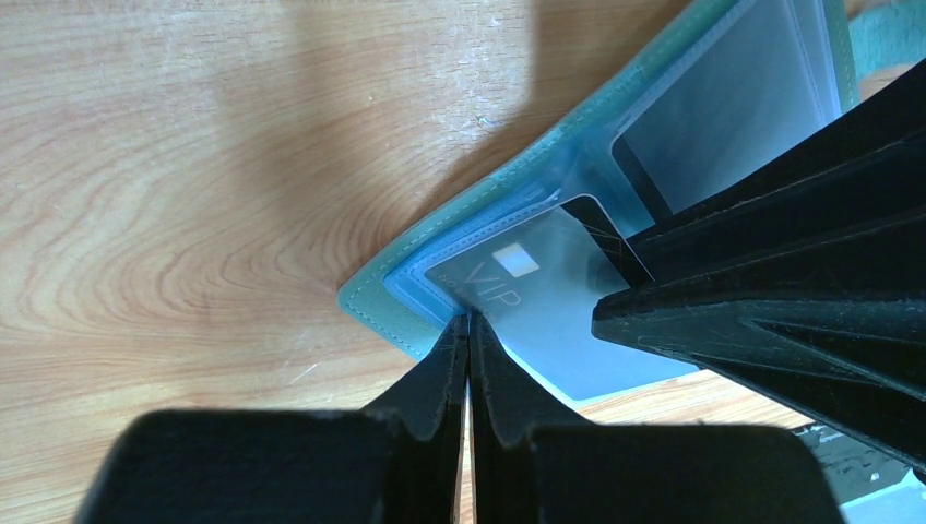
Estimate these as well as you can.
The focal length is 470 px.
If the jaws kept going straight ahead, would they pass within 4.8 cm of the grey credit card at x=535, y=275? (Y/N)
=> Y
